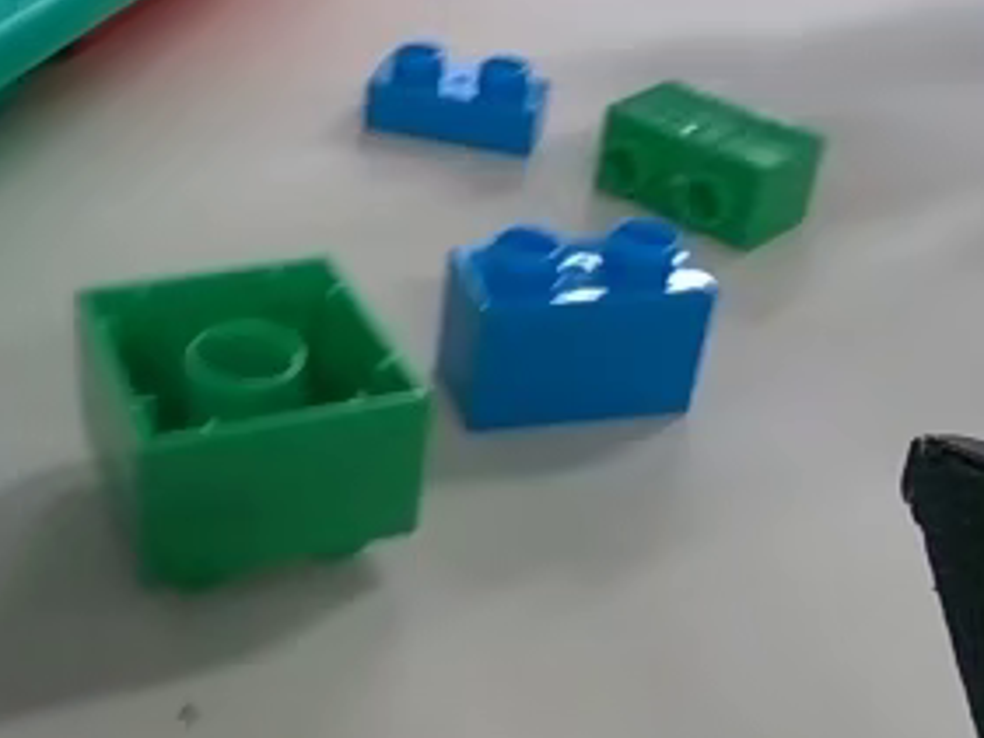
> How much length does the blue block at (x=583, y=330) have?
Approx. 1.3 in.
> I'd like to know the width of the blue block at (x=583, y=330).
Approx. 0.9 in.
> Give me the range from the camera to the small blue brick at (x=488, y=103).
Approx. 9.8 in.
> Say how far the green block at (x=257, y=417) is from the small blue brick at (x=488, y=103).
Approx. 4.8 in.
